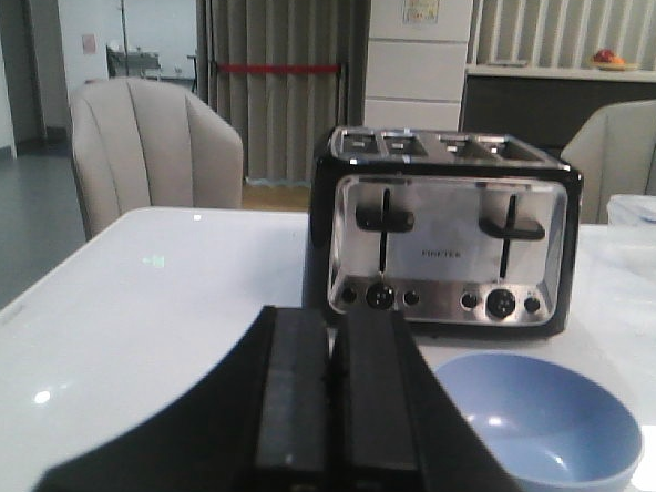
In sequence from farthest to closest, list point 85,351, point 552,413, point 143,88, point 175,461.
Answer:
point 143,88, point 85,351, point 552,413, point 175,461

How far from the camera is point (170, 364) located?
1.600 ft

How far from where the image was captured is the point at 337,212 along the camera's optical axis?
501 millimetres

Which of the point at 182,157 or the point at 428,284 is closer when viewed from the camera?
the point at 428,284

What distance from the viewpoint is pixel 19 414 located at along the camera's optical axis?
0.42 m

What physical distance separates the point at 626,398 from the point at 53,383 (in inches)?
18.76

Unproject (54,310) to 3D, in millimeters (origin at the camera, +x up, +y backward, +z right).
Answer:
(-67, -577, -284)

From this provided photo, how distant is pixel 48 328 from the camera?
21.32 inches

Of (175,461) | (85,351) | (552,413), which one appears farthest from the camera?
(85,351)

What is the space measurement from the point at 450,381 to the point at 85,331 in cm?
35.1

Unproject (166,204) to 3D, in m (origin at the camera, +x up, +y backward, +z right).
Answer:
(0.126, -1.644, -0.486)

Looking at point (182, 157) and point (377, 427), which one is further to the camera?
point (182, 157)

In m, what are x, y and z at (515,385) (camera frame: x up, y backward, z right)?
(-0.104, -0.413, 0.141)

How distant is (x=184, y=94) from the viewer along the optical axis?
1611 millimetres

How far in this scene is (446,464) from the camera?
0.07m

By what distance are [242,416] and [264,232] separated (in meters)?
0.77

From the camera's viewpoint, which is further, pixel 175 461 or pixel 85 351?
pixel 85 351

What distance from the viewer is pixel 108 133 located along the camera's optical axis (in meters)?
1.45

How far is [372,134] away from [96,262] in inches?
15.18

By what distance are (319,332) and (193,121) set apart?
1.60 metres

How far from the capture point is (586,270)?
733 mm

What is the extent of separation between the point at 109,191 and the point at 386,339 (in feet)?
4.88

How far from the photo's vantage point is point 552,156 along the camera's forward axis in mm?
550
